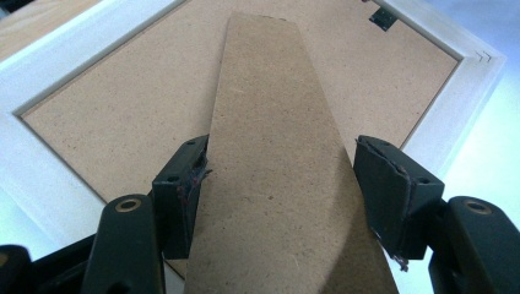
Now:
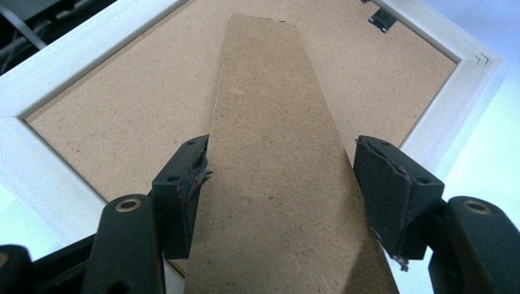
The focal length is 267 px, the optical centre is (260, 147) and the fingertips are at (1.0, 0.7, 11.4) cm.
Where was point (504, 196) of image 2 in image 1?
[505, 196]
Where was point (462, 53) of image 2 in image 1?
[465, 51]
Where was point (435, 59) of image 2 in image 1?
[437, 57]
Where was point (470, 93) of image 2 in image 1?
[473, 90]
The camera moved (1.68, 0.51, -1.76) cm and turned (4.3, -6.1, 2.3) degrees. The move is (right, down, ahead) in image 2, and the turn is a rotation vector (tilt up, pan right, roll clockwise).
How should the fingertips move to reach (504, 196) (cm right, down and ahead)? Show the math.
In image 1: (505, 196)
Lens distortion: small
Corrected for the turn = (505, 196) rotated by (-4.3, 6.1, -2.3) degrees = (571, 212)
Disparity in x = 571 - 504 = 67 px
Pixels from centre = 571 - 260 = 311 px
Depth = (focal length · move right - pixels from centre · move ahead) / disparity = (267 · 1.68 - 311 · (-1.76)) / 67 = (448.56 - (-547.36)) / 67 = 995.92 / 67 = 14.9 cm
Right of the camera ≈ 13.8 cm
Down from the camera ≈ 2.8 cm
From the fingertips = (right, down, depth) - fingertips = (13.8, 2.8, 14.9) - (1.0, 0.7, 11.4) = (12.8, 2.1, 3.5) cm
If I closed now, would that point be between the fingertips? no
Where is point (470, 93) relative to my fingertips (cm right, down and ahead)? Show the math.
In image 1: (473, 90)
Lens distortion: small
Corrected for the turn = (473, 90) rotated by (-4.3, 6.1, -2.3) degrees = (518, 96)
Disparity in x = 518 - 470 = 48 px
Pixels from centre = 518 - 260 = 258 px
Depth = (focal length · move right - pixels from centre · move ahead) / disparity = (267 · 1.68 - 258 · (-1.76)) / 48 = (448.56 - (-454.08)) / 48 = 902.64 / 48 = 18.8 cm
Right of the camera ≈ 15.0 cm
Down from the camera ≈ -3.8 cm
From the fingertips = (right, down, depth) - fingertips = (15.0, -3.8, 18.8) - (1.0, 0.7, 11.4) = (14.0, -4.5, 7.4) cm
If I closed now, would that point be between the fingertips? no
